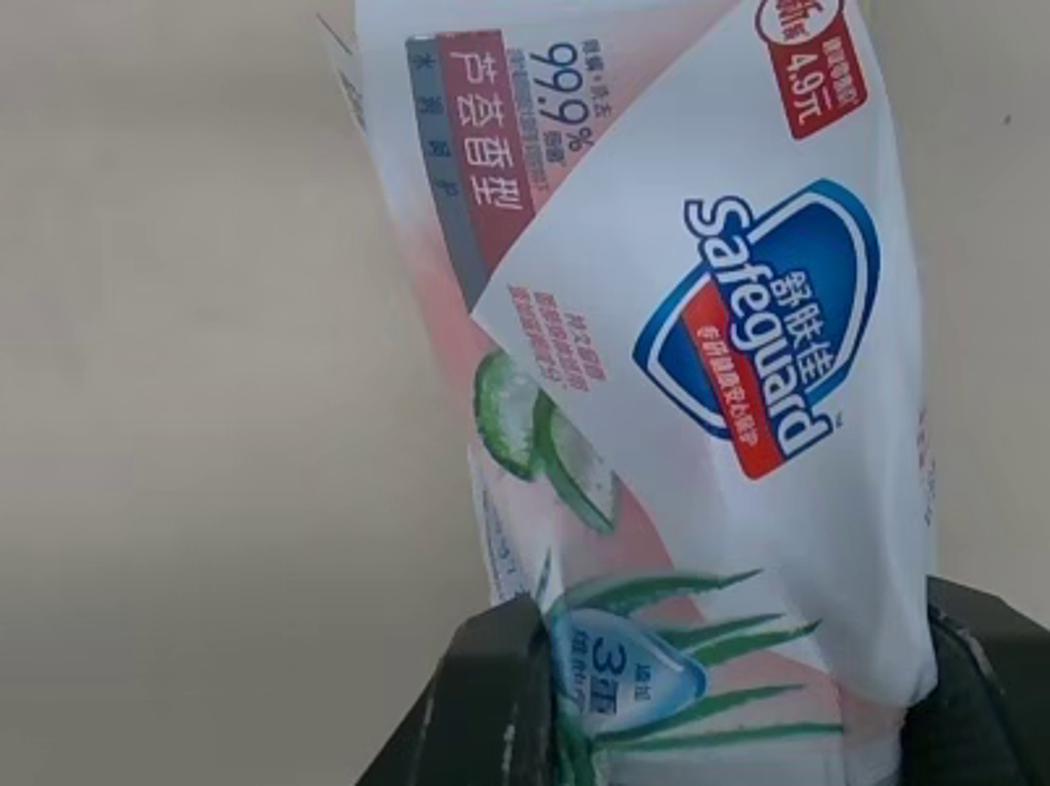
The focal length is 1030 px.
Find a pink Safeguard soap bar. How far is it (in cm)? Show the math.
Location: (630, 134)
Edge pixels: (469, 419), (920, 346)
Size in the image = sqrt((920 - 469)**2 + (419 - 346)**2) = 457 px
True size ~ 3.8 cm
Distance = focal length * true size / size in the image = 1030 * 3.8 / 457 = 8.6 cm
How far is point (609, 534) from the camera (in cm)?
8.2
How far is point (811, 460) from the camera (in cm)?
8.0
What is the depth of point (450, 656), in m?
0.075
